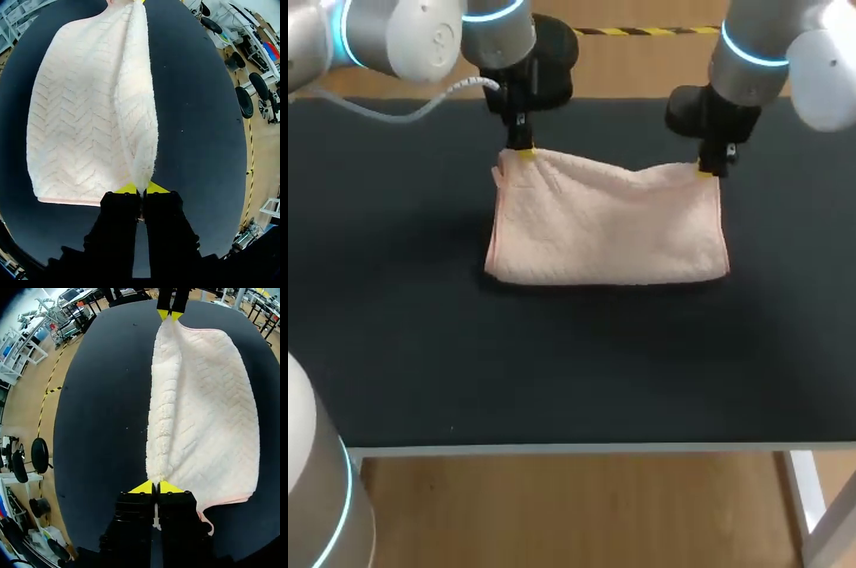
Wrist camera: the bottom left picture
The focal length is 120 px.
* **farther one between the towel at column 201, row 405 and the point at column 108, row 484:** The point at column 108, row 484.
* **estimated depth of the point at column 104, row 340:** 28cm.
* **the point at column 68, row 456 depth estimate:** 23cm.
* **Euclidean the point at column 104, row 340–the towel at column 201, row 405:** 31cm.
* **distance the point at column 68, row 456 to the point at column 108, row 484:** 11cm.
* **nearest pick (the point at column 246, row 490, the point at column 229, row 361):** The point at column 246, row 490.
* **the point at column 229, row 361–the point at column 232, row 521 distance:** 31cm.
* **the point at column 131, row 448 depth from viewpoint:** 21cm.
